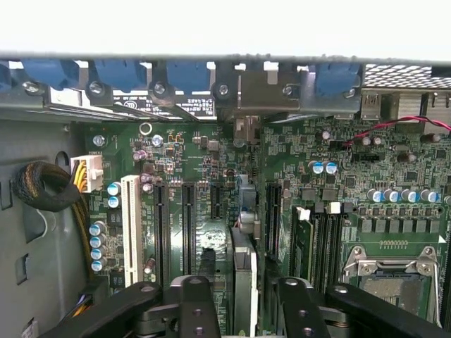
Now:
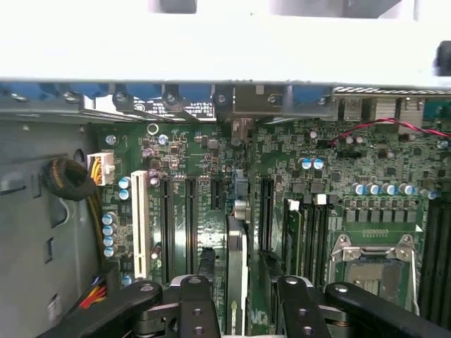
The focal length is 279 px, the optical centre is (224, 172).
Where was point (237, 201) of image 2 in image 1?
[243, 213]
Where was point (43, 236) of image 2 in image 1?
[16, 252]
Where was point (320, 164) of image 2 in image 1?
[334, 168]
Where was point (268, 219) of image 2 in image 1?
[275, 228]
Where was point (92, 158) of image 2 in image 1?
[76, 161]
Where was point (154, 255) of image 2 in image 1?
[148, 269]
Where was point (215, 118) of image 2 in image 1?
[215, 117]
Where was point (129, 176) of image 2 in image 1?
[119, 181]
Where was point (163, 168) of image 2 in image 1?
[157, 173]
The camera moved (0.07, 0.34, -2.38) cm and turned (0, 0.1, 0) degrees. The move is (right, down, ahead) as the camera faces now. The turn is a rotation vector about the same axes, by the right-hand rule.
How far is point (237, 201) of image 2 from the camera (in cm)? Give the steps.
Same point in image 1: (243, 213)
Lens distortion: small
With the camera's turn undone = (243, 213) rotated by (0, -0.1, 0) degrees = (243, 213)
Shift in y = 213 - 201 = 12 px
Pixels from centre = 213 - 172 = 41 px
Depth = (focal length × move down - pixels from centre × move ahead) / shift = (279 × 0.34 - 41 × (-2.38)) / 12 = (94.86 - (-97.58)) / 12 = 192.44 / 12 = 16.0 cm
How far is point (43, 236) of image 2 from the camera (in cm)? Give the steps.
Same point in image 1: (16, 252)
Lens distortion: small
With the camera's turn undone = (16, 252) rotated by (0, -0.1, 0) degrees = (15, 252)
Shift in x = 15 - 43 = -28 px
Pixels from centre = 15 - 224 = -209 px
Depth = (focal length × move right - pixels from centre × move ahead) / shift = (279 × 0.07 - (-209) × (-2.38)) / (-28) = (19.53 - 497.42) / (-28) = -477.89 / (-28) = 17.1 cm
